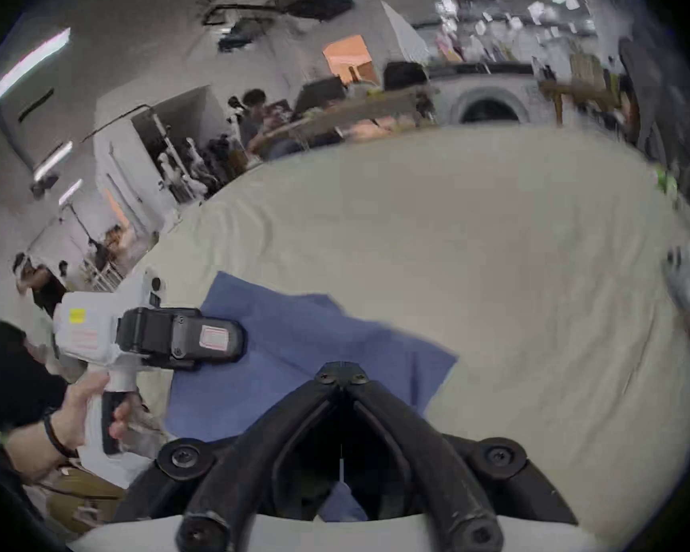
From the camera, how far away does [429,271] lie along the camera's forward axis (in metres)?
0.259

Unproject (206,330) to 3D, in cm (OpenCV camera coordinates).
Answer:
(-11.6, 4.7, 16.4)

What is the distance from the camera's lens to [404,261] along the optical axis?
0.283 metres

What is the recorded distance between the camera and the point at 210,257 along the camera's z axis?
477mm

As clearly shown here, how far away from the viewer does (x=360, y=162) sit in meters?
0.637

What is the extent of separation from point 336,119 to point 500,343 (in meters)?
1.260

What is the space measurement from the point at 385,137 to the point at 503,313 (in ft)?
2.994

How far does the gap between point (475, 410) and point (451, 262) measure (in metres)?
0.171

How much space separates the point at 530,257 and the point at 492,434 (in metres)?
0.204

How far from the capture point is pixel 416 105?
35.39 inches

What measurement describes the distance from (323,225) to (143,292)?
0.309 meters

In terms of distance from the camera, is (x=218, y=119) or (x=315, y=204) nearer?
(x=315, y=204)

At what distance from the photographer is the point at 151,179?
8.359 feet

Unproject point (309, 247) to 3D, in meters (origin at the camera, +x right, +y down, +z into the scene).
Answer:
(-0.058, -0.048, 0.371)

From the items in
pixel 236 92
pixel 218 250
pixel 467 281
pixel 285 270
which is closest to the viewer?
pixel 467 281

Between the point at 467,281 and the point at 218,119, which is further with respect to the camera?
the point at 218,119

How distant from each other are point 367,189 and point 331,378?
44.2 cm

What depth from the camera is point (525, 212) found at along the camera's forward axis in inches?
10.57

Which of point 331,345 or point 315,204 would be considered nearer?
point 331,345

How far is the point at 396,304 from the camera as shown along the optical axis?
242 mm

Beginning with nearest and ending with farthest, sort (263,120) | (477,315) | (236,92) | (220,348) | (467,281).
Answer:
(220,348), (477,315), (467,281), (263,120), (236,92)

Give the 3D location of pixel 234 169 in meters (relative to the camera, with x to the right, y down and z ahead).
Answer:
(-2.316, -2.226, 4.057)

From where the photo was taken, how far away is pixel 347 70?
4228 mm
